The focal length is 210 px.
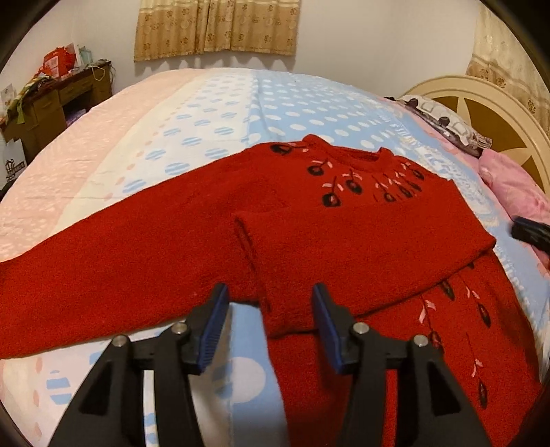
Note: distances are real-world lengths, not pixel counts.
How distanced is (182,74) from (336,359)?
3.324 ft

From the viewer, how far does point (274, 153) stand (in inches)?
9.19

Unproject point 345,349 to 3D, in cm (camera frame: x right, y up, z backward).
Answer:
(2.8, -4.2, -6.6)

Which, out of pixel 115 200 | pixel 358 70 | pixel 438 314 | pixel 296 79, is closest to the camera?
pixel 438 314

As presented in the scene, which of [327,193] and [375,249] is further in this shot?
[327,193]

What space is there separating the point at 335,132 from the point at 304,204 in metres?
0.23

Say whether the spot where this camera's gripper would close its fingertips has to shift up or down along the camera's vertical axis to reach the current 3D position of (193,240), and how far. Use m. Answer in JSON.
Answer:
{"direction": "up", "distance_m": 0.031}

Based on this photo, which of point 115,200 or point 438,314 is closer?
point 438,314

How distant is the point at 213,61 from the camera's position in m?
1.26

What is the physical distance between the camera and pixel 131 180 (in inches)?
7.65

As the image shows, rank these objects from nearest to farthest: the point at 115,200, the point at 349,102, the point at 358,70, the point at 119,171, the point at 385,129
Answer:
the point at 115,200 → the point at 119,171 → the point at 385,129 → the point at 349,102 → the point at 358,70

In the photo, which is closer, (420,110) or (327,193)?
(327,193)

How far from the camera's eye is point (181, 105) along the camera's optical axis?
0.35 m

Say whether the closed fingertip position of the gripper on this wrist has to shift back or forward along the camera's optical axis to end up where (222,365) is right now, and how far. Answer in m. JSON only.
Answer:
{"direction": "back", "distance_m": 0.030}

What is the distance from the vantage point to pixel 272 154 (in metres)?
0.23

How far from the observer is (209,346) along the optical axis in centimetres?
7.6

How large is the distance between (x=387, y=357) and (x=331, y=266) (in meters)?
0.08

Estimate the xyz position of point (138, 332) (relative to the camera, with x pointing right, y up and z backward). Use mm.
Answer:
(-81, -60, -102)

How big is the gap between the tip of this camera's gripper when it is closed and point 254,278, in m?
0.01

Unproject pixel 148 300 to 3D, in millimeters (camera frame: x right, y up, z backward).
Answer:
(-73, -39, -109)

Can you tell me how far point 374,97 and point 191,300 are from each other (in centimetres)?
110.8

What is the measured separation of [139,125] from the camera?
284 mm

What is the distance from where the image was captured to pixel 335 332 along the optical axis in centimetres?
7.4

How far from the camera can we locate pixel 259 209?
0.564 ft

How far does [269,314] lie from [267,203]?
96mm

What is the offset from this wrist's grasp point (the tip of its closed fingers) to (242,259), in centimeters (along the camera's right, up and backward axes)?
(-1.8, 1.8, -0.9)

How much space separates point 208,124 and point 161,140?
0.266 ft
